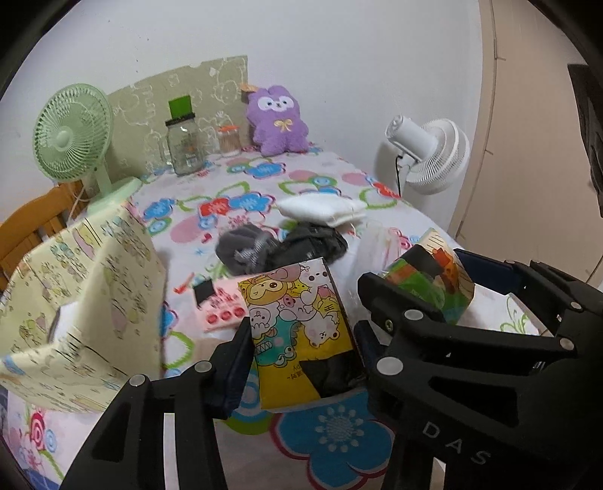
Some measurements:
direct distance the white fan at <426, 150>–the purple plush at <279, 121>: 0.463 m.
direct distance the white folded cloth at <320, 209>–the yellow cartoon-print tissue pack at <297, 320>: 0.136 m.
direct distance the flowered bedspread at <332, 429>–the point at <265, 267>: 0.142 m.
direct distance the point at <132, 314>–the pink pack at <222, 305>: 0.071 m.
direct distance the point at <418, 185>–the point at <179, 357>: 0.758 m.
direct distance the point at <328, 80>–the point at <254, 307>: 0.724 m.
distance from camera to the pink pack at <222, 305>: 0.169 m.
